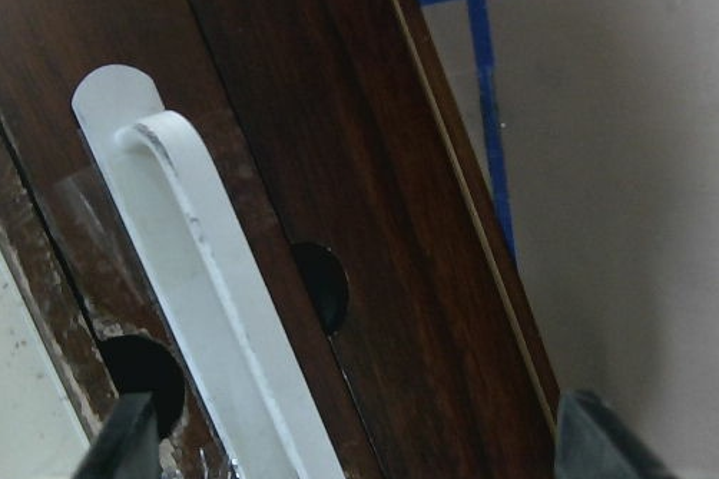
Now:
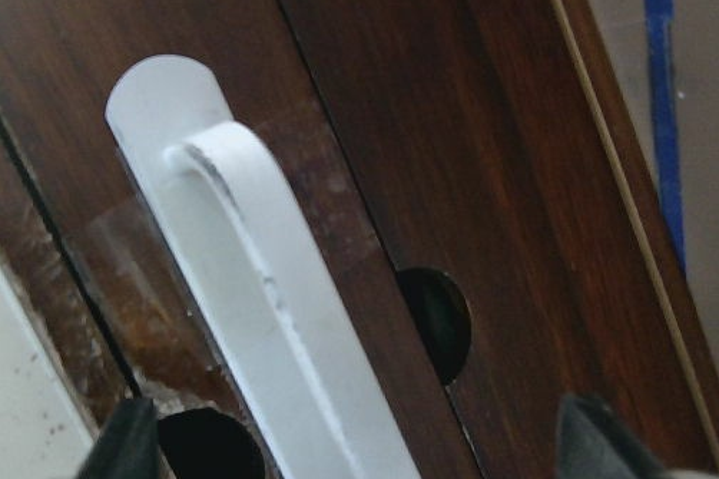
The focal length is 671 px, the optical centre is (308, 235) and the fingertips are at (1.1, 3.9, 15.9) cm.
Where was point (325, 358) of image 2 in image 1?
[240, 291]
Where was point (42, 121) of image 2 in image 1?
[23, 104]
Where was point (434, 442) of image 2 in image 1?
[319, 379]
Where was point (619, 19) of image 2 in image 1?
[459, 69]
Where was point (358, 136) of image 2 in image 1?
[262, 139]
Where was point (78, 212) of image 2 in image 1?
[47, 174]
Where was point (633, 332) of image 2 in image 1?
[477, 308]
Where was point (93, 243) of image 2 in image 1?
[57, 198]
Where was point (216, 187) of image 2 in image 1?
[157, 151]
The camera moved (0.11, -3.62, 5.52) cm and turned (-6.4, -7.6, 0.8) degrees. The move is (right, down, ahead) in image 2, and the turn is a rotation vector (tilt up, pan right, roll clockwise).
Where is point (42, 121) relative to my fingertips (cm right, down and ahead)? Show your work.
Match in image 1: (23, 104)
Lens distortion: small
With the camera's turn undone = (23, 104) rotated by (6.4, 7.6, -0.8) degrees = (115, 35)
Disparity in y = 35 - 121 = -86 px
Pixels from centre = 35 - 235 = -200 px
Depth = (focal length · move down - pixels from centre · move ahead) / disparity = (671 · (-3.62) - (-200) · 5.52) / (-86) = (-2429.02 - (-1104)) / (-86) = -1325.02 / (-86) = 15.4 cm
Right of the camera = (x - centre x) · depth / focal length = (42 - 308) · 15.4 / 671 = -6.1 cm
Down from the camera = (y - centre y) · depth / focal length = (121 - 235) · 15.4 / 671 = -2.6 cm
Offset = (right, down, depth) - fingertips = (-6.1, -2.6, 15.4) - (1.1, 3.9, 15.9) = (-7.2, -6.5, -0.5) cm
If I closed now, would that point be between the fingertips? no
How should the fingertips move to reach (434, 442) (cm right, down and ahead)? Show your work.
Match in image 1: (319, 379)
Lens distortion: small
With the camera's turn undone = (319, 379) rotated by (6.4, 7.6, -0.8) degrees = (409, 302)
Disparity in y = 302 - 442 = -140 px
Pixels from centre = 302 - 235 = 67 px
Depth = (focal length · move down - pixels from centre · move ahead) / disparity = (671 · (-3.62) - 67 · 5.52) / (-140) = (-2429.02 - 369.84) / (-140) = -2798.86 / (-140) = 20.0 cm
Right of the camera = (x - centre x) · depth / focal length = (434 - 308) · 20.0 / 671 = 3.8 cm
Down from the camera = (y - centre y) · depth / focal length = (442 - 235) · 20.0 / 671 = 6.2 cm
Offset = (right, down, depth) - fingertips = (3.8, 6.2, 20.0) - (1.1, 3.9, 15.9) = (2.7, 2.3, 4.1) cm
If I closed now, would that point be between the fingertips? no
